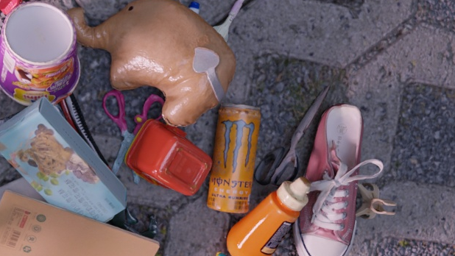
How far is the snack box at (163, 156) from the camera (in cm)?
87.7
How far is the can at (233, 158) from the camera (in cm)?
91.9
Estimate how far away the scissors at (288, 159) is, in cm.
95.3
